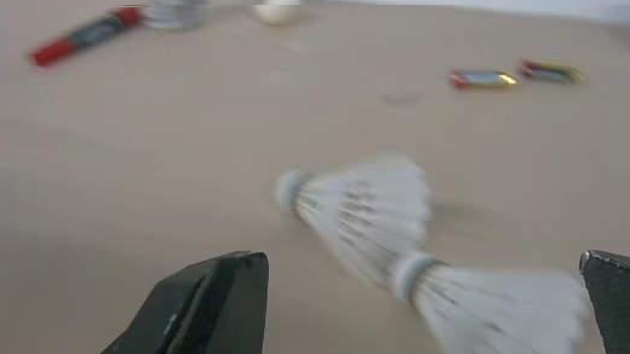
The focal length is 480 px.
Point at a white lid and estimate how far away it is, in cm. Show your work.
Pixel: (413, 263)
Endpoints: (394, 293), (424, 252)
Apparent size = sqrt((424 - 394)^2 + (293 - 252)^2) = 51 px
Real size ≈ 2.5 cm
Depth = focal length * real size / apparent size = 480 * 2.5 / 51 = 23.5 cm
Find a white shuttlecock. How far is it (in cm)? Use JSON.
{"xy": [507, 326], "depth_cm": 18.8}
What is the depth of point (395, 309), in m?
0.223
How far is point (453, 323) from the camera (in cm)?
19.8
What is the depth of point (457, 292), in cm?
20.6
